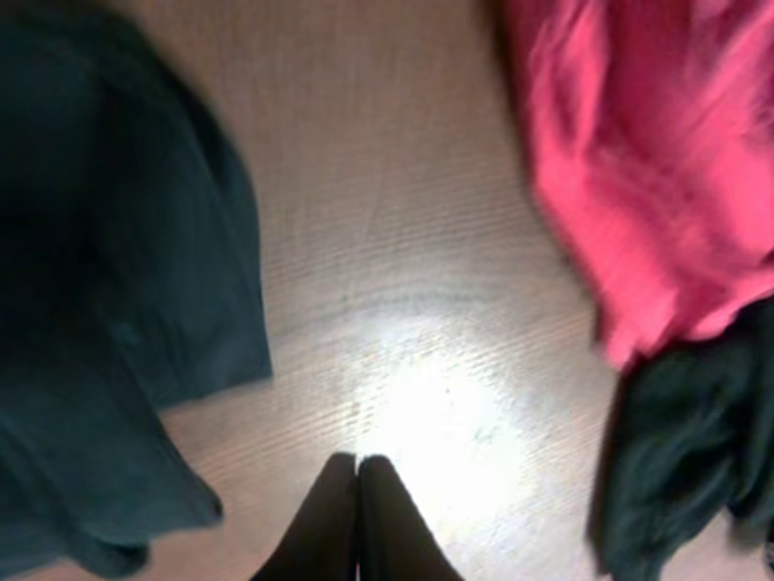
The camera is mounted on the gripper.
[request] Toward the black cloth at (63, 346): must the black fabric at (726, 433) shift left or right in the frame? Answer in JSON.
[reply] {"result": "left"}
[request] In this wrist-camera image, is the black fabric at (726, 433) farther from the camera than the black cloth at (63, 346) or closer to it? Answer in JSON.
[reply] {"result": "farther"}
